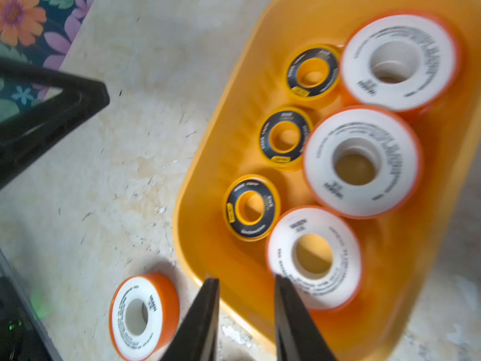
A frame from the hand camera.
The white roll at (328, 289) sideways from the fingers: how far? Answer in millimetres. The sideways correction needed to align the end effector with the white roll at (328, 289) is 58 mm to the right.
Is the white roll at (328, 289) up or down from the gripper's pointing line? To aim directly at the white roll at (328, 289), the end effector must shift, in its own frame, down.
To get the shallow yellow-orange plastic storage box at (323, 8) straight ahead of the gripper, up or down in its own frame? To aim directly at the shallow yellow-orange plastic storage box at (323, 8), the end effector must shift, in its own frame, up.
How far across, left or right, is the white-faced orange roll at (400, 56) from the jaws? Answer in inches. Centering the tool tip on the white-faced orange roll at (400, 56) calls for a sideways translation of 4.6 in to the right.
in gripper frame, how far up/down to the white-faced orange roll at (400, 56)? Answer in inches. The up/down move of the end effector in its own frame that lines it up with the white-faced orange roll at (400, 56) is 3.0 in up.
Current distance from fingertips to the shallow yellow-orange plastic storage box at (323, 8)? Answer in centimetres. Straight-line range from the fingertips to the shallow yellow-orange plastic storage box at (323, 8): 20.7 cm.
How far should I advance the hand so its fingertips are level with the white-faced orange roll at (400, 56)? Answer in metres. Moving straight along its axis, the tool tip reaches the level of the white-faced orange roll at (400, 56) after 0.117 m.
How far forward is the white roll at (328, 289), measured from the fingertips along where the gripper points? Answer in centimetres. The gripper's remaining advance to be level with the white roll at (328, 289) is 3.6 cm.
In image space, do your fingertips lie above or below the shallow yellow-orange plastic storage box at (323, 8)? In the image, the fingertips are below the shallow yellow-orange plastic storage box at (323, 8).
